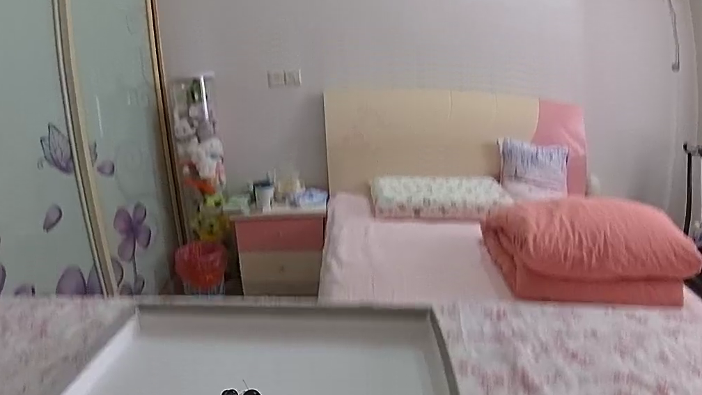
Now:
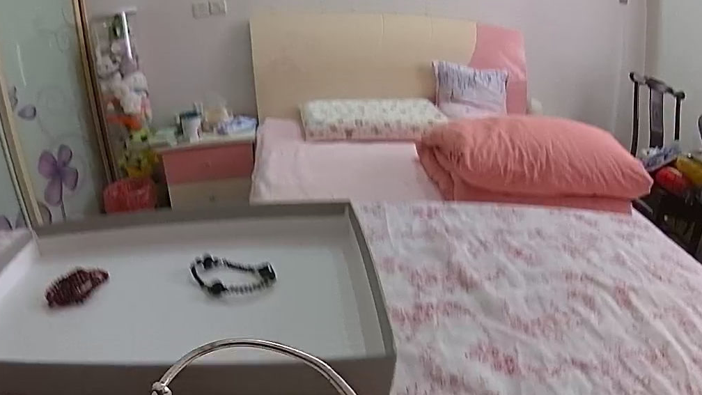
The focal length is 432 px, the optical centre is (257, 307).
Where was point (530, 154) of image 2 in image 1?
[589, 239]
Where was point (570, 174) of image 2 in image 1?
[625, 257]
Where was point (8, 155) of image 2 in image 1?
[85, 208]
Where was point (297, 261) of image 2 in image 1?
[382, 359]
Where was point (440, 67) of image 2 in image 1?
[504, 145]
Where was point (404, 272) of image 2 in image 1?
[476, 375]
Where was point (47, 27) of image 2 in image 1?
[127, 85]
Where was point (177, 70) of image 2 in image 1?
[252, 138]
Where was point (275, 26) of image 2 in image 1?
[347, 99]
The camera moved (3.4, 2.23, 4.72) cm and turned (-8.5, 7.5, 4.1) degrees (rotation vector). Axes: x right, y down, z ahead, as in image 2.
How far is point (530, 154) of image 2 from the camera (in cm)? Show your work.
Match in image 1: (589, 239)
Lens distortion: too large to triangulate
Estimated depth: about 95.0 cm
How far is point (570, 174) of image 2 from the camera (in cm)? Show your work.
Match in image 1: (625, 257)
Lens distortion: too large to triangulate
Estimated depth: about 92.1 cm
